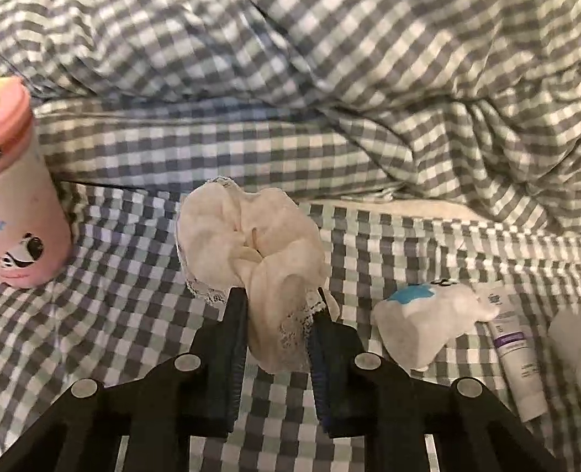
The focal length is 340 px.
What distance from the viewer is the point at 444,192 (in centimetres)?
28.5

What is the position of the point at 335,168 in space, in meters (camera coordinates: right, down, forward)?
(0.035, -0.052, 0.258)

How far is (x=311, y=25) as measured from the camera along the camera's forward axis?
0.171m

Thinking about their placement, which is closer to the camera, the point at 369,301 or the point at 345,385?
the point at 345,385

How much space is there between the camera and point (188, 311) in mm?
199

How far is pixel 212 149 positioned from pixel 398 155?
0.472ft

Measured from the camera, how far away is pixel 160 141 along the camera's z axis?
23.1 cm

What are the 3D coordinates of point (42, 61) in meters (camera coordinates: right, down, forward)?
(-0.191, -0.132, 0.186)

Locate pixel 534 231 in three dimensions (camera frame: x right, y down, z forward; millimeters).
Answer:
(240, 0, 273)

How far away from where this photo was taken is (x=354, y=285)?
22.5 centimetres

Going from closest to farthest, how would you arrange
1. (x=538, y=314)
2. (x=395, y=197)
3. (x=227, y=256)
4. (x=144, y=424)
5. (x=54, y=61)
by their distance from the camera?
(x=144, y=424) → (x=227, y=256) → (x=54, y=61) → (x=538, y=314) → (x=395, y=197)

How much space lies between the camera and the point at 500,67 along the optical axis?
20.1 centimetres

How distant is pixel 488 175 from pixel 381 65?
0.526ft

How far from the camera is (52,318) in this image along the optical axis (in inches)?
7.27

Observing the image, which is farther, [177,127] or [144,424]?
[177,127]

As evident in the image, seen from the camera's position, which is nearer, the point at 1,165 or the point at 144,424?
the point at 144,424

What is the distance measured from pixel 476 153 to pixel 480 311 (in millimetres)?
148

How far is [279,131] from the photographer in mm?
240

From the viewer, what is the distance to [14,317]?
6.93 inches

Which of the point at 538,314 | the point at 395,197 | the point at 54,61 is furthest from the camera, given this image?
the point at 395,197

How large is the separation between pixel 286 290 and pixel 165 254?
0.142 m

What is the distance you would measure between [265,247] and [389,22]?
163 mm

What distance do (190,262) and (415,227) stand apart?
0.632ft
